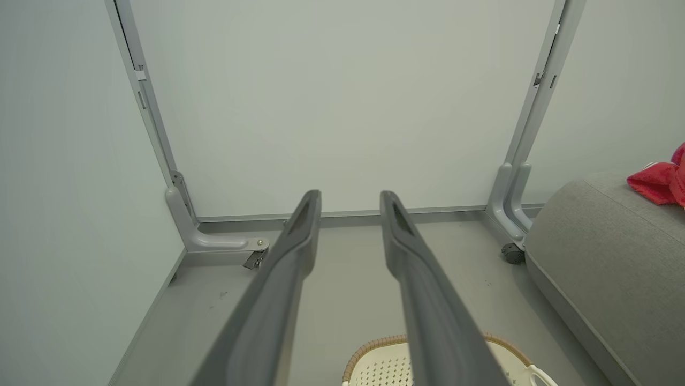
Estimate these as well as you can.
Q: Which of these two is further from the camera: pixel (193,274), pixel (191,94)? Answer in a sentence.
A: Looking at pixel (193,274) and pixel (191,94), the one further back is pixel (193,274).
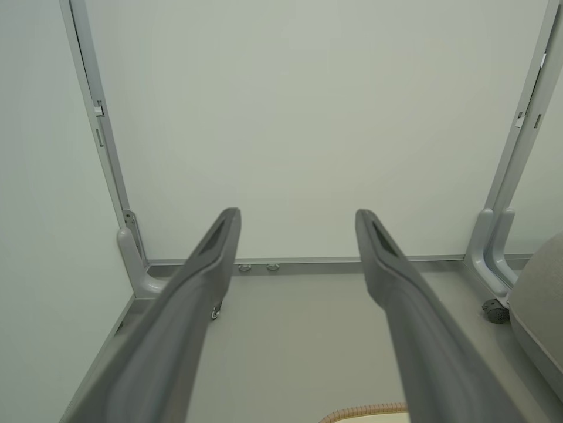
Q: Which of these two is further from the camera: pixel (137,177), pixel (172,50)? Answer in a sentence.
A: Looking at pixel (137,177) and pixel (172,50), the one further back is pixel (137,177).
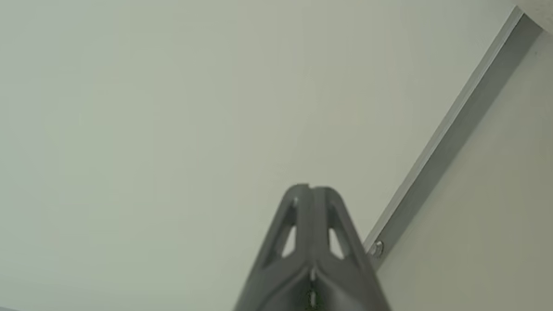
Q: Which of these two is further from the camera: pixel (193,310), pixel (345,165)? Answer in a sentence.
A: Looking at pixel (193,310) and pixel (345,165), the one further back is pixel (193,310).
